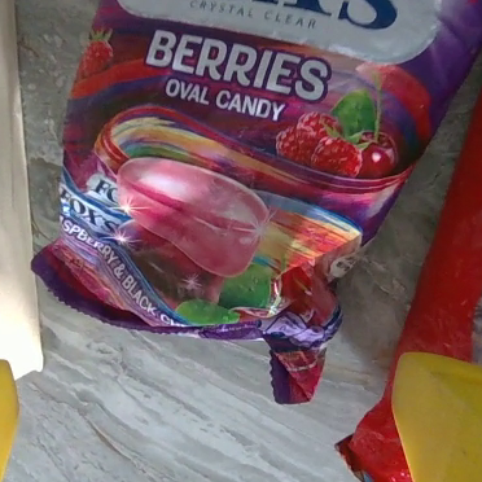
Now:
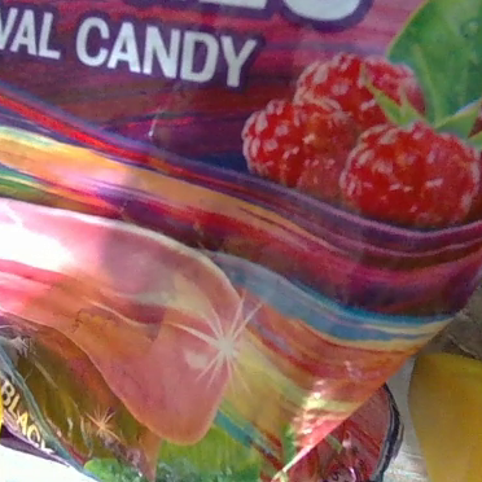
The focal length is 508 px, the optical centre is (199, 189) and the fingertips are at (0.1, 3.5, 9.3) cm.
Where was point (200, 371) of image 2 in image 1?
[246, 244]
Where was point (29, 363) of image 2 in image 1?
[145, 263]
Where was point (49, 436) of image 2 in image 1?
[155, 298]
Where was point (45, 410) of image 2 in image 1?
[154, 285]
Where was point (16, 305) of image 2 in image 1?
[151, 223]
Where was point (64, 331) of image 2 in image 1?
[172, 240]
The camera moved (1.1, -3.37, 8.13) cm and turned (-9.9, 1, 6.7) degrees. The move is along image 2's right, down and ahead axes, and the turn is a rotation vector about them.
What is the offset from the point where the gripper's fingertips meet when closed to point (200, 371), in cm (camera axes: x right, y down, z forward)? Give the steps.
Same point in image 1: (246, 244)
Lens distortion: small
Corrected for the turn = (246, 244) rotated by (9.9, -1, -6.7) degrees = (238, 151)
Disparity in y = 151 − 371 = -220 px
Pixels from centre = 151 − 189 = -38 px
Depth = (focal length × move down − pixels from centre × move ahead) ÷ disparity = (508 × (-3.37) − (-38) × 8.13) ÷ (-220) = (-1711.96 − (-308.94)) ÷ (-220) = -1403.02 ÷ (-220) = 6.4 cm
Right of the camera = (x − centre x) × depth ÷ focal length = (200 − 199) × 6.4 ÷ 508 = 0.0 cm
Down from the camera = (y − centre y) × depth ÷ focal length = (371 − 189) × 6.4 ÷ 508 = 2.3 cm
Offset = (right, down, depth) − fingertips = (0.0, 2.3, 6.4) − (0.1, 3.5, 9.3) = (-0.1, -1.2, -2.9) cm
Between the fingers? no
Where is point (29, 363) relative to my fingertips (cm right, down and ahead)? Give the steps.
Same point in image 1: (145, 263)
Lens distortion: small
Corrected for the turn = (145, 263) rotated by (9.9, -1, -6.7) degrees = (140, 181)
Disparity in y = 181 − 363 = -182 px
Pixels from centre = 181 − 189 = -8 px
Depth = (focal length × move down − pixels from centre × move ahead) ÷ disparity = (508 × (-3.37) − (-8) × 8.13) ÷ (-182) = (-1711.96 − (-65.04)) ÷ (-182) = -1646.92 ÷ (-182) = 9.0 cm
Right of the camera = (x − centre x) × depth ÷ focal length = (29 − 199) × 9.0 ÷ 508 = -3.0 cm
Down from the camera = (y − centre y) × depth ÷ focal length = (363 − 189) × 9.0 ÷ 508 = 3.1 cm
Offset = (right, down, depth) − fingertips = (-3.0, 3.1, 9.0) − (0.1, 3.5, 9.3) = (-3.1, -0.4, -0.3) cm
Between the fingers? maybe
